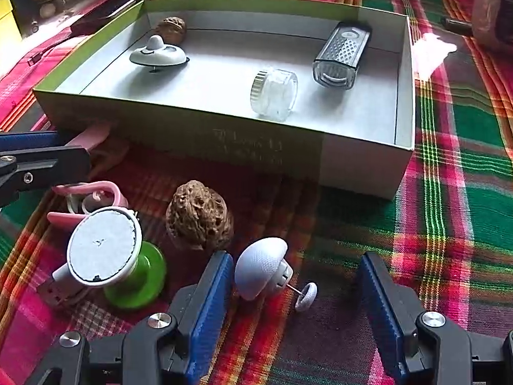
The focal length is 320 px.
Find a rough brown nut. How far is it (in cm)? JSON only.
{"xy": [199, 219], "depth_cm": 11.3}
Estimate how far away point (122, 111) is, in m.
0.146
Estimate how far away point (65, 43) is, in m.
0.282
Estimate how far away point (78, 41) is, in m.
0.279
